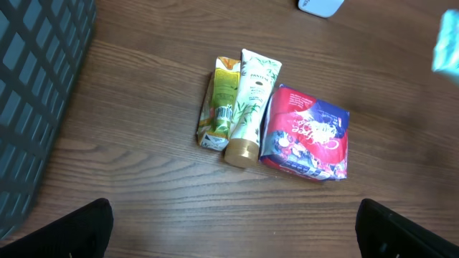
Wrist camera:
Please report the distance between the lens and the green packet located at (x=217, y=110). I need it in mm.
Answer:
Approx. 316 millimetres
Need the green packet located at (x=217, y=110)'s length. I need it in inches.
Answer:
Approx. 5.5 inches
